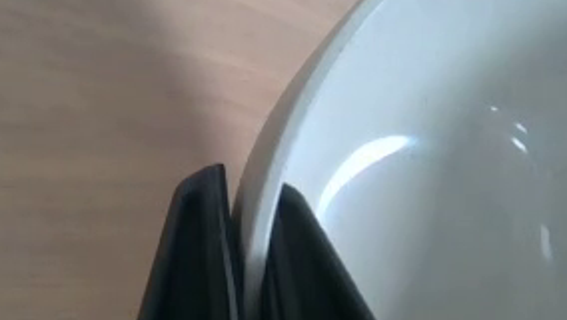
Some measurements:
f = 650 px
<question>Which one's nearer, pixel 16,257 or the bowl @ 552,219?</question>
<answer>pixel 16,257</answer>
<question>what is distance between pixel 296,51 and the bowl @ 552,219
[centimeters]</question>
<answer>13.8</answer>
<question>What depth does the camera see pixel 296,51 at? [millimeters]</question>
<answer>286</answer>
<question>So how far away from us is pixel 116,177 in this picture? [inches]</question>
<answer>7.3</answer>
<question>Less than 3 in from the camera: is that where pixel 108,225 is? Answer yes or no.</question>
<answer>No</answer>
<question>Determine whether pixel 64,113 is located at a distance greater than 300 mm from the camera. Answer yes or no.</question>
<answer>No</answer>
